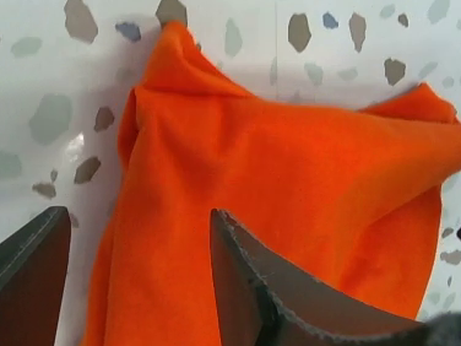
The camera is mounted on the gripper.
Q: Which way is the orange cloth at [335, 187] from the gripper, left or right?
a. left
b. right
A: b
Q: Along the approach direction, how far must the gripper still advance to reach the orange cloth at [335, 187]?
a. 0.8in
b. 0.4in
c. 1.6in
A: c
